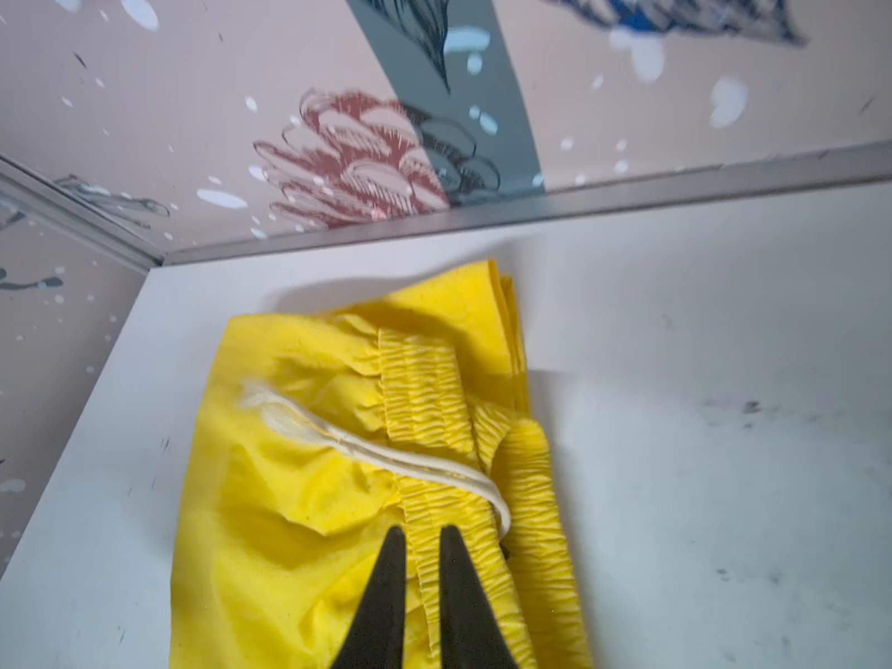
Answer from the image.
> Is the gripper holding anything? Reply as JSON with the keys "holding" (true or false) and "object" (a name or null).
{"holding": false, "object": null}
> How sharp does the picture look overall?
Slightly soft and hazy
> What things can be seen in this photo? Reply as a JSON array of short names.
["folded yellow garment", "white drawstring", "white surface", "patterned wall panels", "dark gripper fingers"]
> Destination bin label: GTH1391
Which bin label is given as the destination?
GTH1391
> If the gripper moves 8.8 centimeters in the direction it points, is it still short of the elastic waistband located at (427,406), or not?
yes
